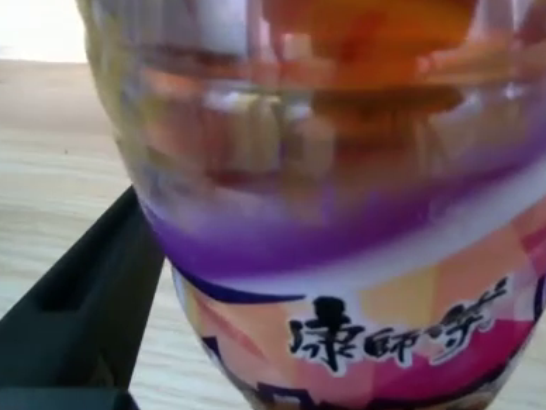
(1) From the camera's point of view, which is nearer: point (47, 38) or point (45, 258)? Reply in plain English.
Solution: Point (45, 258) is in front.
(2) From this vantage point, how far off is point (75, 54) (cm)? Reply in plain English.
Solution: 50.2 centimetres from the camera.
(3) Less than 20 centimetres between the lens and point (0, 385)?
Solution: Yes
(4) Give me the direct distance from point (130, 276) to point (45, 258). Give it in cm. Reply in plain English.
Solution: ~21.2 centimetres
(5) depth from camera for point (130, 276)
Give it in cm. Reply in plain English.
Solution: Point (130, 276) sits about 9.2 centimetres away.
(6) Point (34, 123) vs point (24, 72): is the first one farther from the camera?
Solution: No
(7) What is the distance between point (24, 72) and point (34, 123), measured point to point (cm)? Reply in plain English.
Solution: My estimate is 13.0 centimetres.
